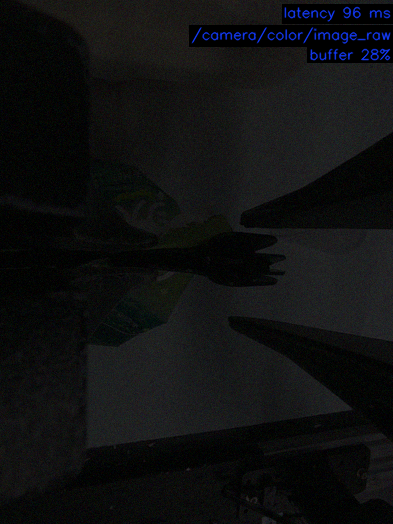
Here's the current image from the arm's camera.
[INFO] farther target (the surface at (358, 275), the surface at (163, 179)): the surface at (358, 275)
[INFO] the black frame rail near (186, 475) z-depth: 0.368m
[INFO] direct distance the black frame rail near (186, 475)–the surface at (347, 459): 0.224m
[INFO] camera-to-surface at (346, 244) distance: 0.391m
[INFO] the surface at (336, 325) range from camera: 0.405m
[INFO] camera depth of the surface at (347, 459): 0.427m
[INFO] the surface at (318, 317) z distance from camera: 0.395m
